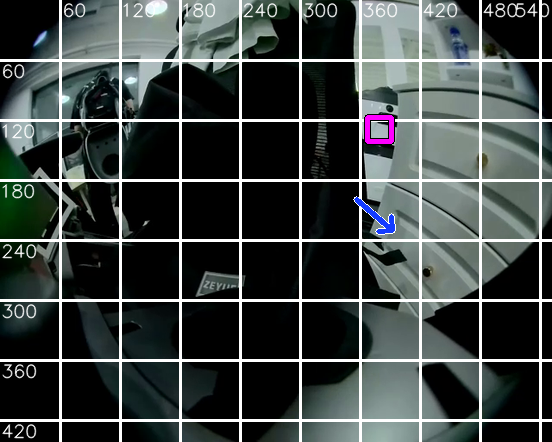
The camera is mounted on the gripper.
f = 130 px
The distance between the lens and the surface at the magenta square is 0.63 m.
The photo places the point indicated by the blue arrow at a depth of 0.27 m.
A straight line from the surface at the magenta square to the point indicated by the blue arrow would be 0.88 m long.
